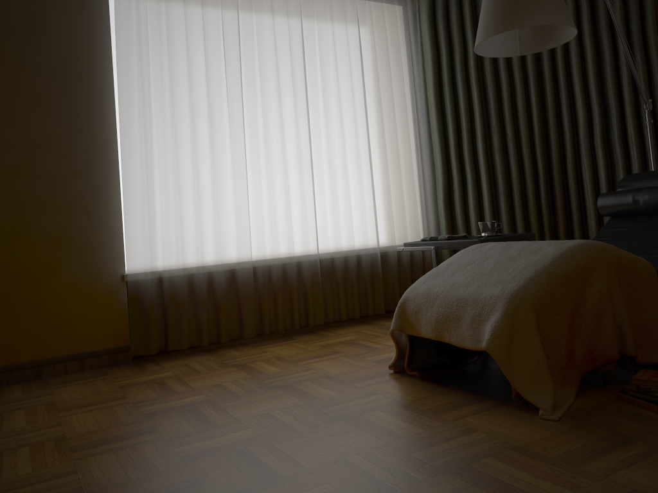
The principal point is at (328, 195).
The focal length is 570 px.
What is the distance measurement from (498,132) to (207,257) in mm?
2131

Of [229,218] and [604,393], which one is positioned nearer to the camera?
[604,393]

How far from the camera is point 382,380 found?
7.55 ft

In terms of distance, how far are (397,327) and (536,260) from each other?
23.7 inches

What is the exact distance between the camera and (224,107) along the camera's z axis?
134 inches

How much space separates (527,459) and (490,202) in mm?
2581

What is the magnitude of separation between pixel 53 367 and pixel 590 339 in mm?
2502

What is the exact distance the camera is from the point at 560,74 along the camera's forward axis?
3872 mm

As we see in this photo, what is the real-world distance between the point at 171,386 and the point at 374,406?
0.99 meters

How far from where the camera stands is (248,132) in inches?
136

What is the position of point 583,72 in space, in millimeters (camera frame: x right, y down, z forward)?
(1748, -847, 3894)

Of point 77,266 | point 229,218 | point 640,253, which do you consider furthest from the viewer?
point 229,218

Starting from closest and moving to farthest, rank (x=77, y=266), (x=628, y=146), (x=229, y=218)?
(x=77, y=266) < (x=229, y=218) < (x=628, y=146)

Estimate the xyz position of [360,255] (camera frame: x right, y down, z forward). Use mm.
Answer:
(207, 397, 3772)

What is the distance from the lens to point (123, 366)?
2.99 metres

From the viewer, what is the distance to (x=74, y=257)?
2976 mm

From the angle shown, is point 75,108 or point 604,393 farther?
point 75,108

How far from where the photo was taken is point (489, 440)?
5.26 feet

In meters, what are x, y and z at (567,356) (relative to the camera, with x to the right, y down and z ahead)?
(0.81, 0.55, 1.93)

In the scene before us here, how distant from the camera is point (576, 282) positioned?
199 centimetres

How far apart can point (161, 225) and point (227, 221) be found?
0.38 meters

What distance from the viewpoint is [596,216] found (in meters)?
3.79

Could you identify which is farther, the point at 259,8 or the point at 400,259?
the point at 400,259
